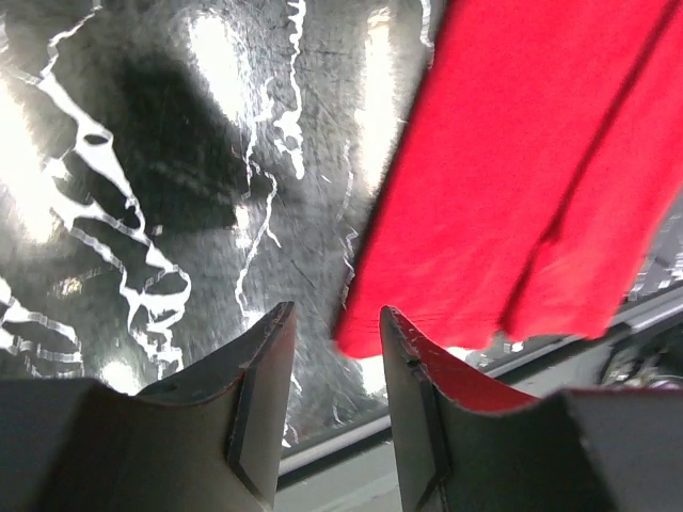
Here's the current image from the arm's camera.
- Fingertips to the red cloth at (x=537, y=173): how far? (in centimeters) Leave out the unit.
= 15.0
